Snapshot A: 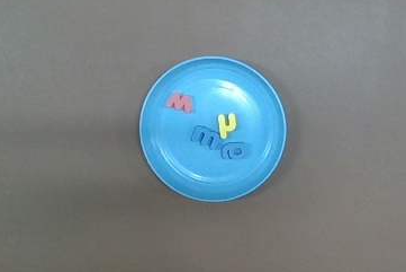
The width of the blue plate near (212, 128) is 19.9cm.
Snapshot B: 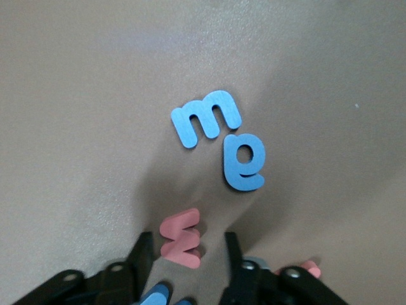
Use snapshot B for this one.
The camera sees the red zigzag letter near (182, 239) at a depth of 15.1cm.
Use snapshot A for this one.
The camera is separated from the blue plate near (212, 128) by 60.7cm.
